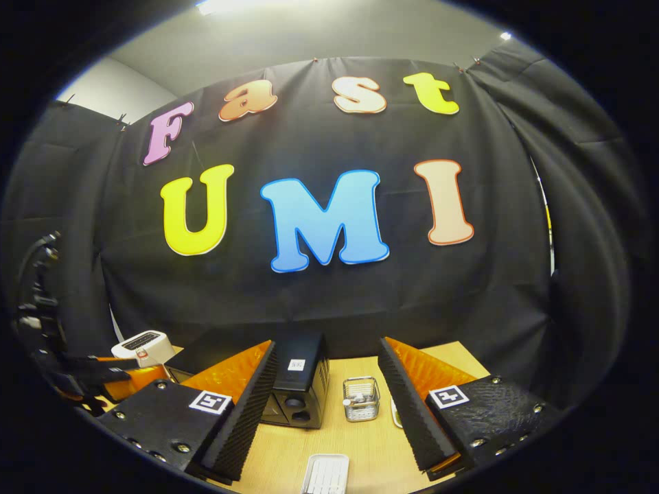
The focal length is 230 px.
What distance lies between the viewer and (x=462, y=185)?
1.799 feet

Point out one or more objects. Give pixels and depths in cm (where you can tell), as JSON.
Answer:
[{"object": "white ridged tray", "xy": [325, 473]}, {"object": "clear little box", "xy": [360, 398]}, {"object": "oven", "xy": [301, 384], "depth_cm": 29.4}]

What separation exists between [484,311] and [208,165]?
3.464ft

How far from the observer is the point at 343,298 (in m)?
0.60

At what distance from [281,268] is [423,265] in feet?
1.32

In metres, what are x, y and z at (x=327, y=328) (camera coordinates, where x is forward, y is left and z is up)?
(0.607, 0.004, -0.272)

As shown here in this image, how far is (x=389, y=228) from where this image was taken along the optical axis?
1.894 ft

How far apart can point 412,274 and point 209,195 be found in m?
0.66

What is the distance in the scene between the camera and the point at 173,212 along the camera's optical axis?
0.59m

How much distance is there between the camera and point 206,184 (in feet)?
1.96

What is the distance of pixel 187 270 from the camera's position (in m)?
0.61

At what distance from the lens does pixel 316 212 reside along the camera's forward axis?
0.59 m

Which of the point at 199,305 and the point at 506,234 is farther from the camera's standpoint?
the point at 199,305

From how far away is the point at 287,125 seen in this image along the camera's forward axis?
573 millimetres

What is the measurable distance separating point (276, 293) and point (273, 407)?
1.225 ft

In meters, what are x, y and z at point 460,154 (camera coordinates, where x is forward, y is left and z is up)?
(0.539, -0.410, 0.330)

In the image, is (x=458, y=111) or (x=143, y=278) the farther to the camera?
(x=143, y=278)
